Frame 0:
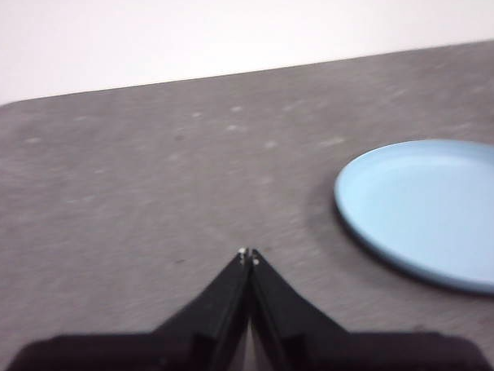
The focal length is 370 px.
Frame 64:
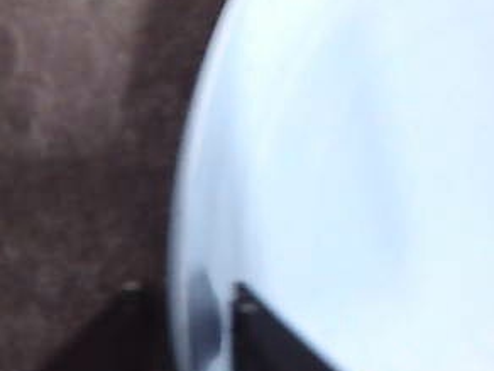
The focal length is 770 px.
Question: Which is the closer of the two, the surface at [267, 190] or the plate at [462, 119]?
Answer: the surface at [267, 190]

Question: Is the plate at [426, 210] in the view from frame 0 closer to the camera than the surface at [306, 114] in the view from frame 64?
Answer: no

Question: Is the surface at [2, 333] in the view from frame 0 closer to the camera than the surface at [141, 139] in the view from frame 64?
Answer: no

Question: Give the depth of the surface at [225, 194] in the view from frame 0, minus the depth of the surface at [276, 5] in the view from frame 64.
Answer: 234 millimetres

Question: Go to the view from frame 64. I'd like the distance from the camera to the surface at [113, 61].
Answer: 141 millimetres

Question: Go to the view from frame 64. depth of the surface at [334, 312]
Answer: 151 millimetres

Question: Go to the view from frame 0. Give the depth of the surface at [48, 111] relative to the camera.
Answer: 636 millimetres

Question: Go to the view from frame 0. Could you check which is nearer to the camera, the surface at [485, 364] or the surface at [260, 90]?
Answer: the surface at [485, 364]

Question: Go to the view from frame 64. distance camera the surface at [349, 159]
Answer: 154 millimetres

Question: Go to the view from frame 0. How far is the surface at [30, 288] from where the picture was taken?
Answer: 289 millimetres

